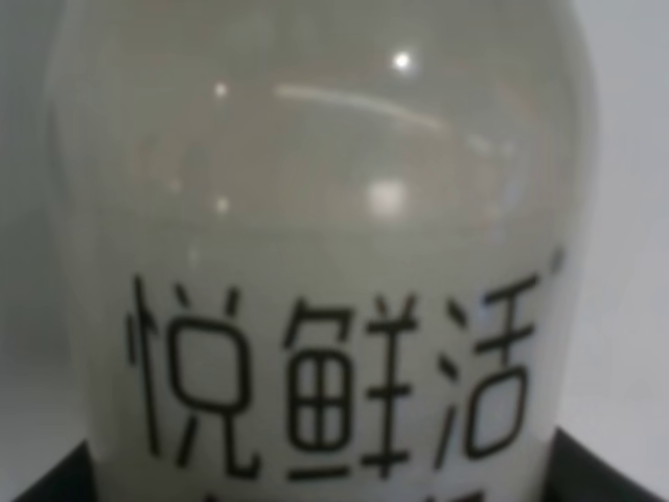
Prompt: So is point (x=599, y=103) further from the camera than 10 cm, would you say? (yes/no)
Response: Yes.

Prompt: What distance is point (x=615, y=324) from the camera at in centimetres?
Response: Approx. 18.2 cm.

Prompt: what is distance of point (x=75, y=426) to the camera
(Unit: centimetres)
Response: Approx. 17.4 cm.

